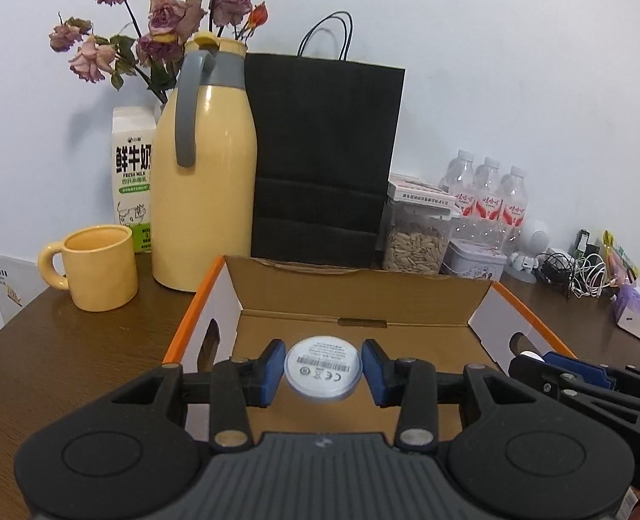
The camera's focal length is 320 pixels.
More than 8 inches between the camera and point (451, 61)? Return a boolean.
True
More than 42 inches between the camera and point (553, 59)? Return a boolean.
False
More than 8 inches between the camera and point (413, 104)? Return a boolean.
True
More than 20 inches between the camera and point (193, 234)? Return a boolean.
False
